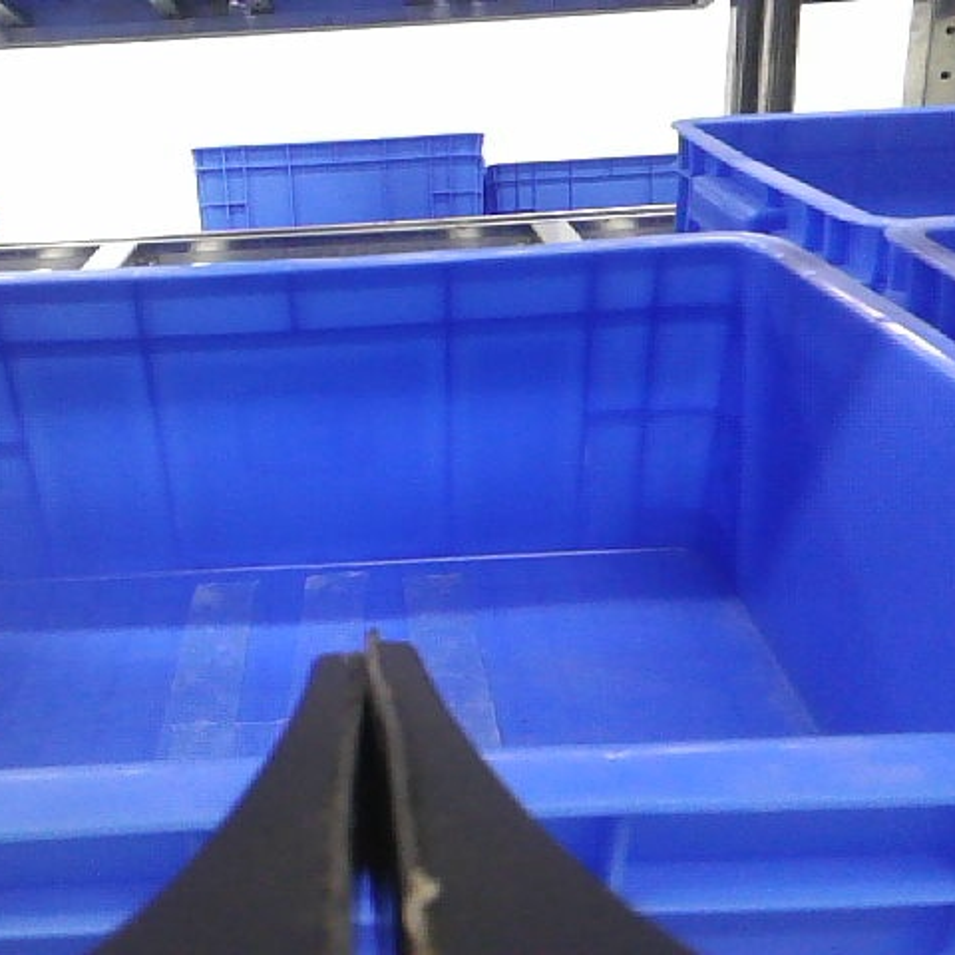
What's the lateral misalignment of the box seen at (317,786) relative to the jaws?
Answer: 0.5 centimeters left.
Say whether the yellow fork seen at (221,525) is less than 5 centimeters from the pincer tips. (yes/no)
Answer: This image doesn't seem to have a yellow fork in it.
